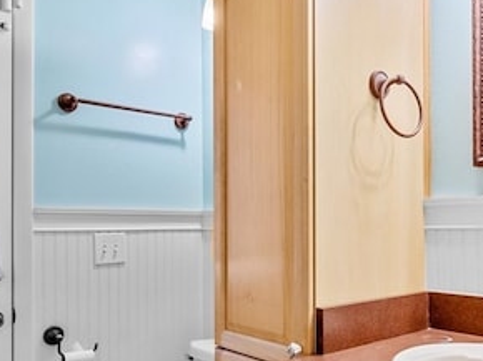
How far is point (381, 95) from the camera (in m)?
1.262
